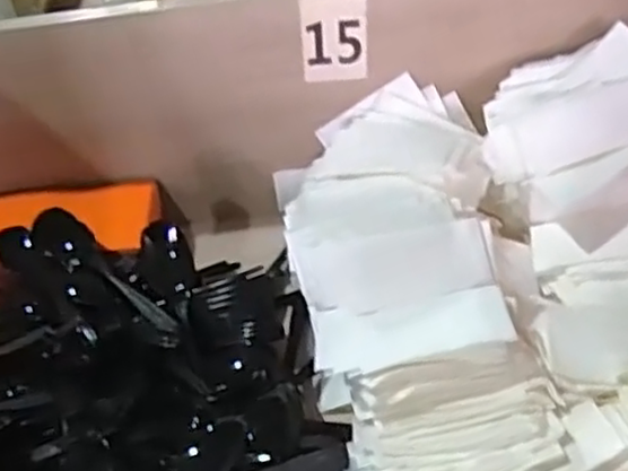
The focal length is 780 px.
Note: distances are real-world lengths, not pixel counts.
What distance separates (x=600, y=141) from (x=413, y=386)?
0.787 feet

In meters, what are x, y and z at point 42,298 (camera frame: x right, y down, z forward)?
(-0.191, 0.044, 0.561)

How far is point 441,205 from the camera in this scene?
54.7 cm

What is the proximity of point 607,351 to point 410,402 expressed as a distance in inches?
6.07

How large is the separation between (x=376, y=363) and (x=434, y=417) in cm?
5.1

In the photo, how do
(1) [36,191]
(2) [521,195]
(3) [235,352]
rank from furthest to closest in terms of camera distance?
(1) [36,191] > (2) [521,195] > (3) [235,352]

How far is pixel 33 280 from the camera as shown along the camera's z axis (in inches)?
22.73

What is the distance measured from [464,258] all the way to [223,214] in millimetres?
262

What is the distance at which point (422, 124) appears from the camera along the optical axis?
613mm

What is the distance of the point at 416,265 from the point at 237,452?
0.554 feet

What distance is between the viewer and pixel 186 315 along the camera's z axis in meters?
0.55

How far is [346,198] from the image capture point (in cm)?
56.2

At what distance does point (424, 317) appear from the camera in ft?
1.63

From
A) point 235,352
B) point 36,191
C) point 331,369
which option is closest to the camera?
point 331,369

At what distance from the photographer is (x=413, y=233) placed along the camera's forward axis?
0.51m

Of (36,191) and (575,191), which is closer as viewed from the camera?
(575,191)

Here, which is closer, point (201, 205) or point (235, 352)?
point (235, 352)

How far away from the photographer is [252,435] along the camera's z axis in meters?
0.51

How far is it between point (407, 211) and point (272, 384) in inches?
5.90

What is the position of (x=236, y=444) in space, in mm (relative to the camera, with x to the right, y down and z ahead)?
(-50, 137, 518)

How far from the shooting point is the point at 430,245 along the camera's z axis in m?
0.51

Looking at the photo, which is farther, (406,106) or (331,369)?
(406,106)

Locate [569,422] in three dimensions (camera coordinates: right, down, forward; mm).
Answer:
(162, 119, 491)
